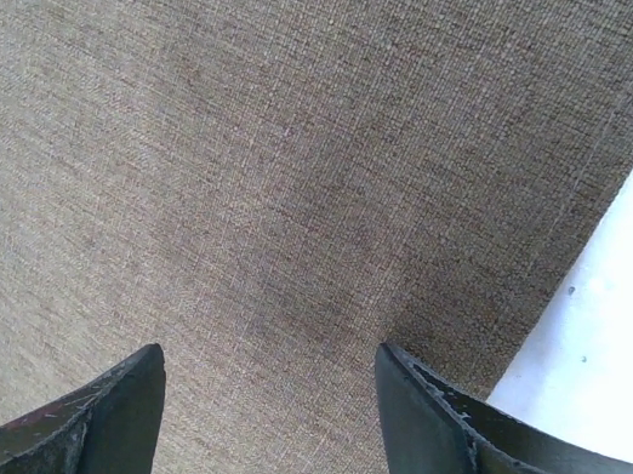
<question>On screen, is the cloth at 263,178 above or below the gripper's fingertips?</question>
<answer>above</answer>
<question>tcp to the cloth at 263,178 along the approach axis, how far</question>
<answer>3.8 centimeters</answer>
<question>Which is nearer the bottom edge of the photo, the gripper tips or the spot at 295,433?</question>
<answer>the spot at 295,433</answer>
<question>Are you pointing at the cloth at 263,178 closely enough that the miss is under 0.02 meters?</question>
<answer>nope</answer>
